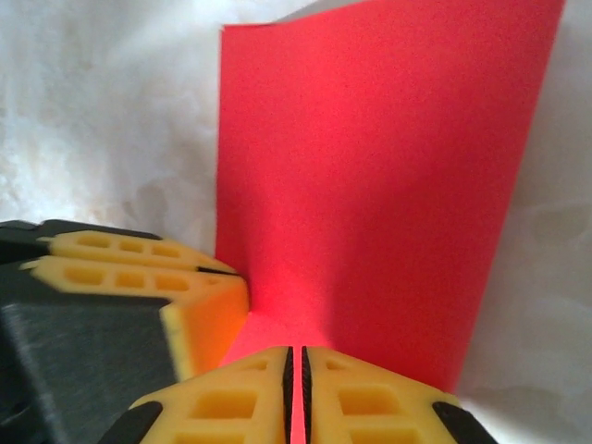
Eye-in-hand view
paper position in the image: (379, 185)
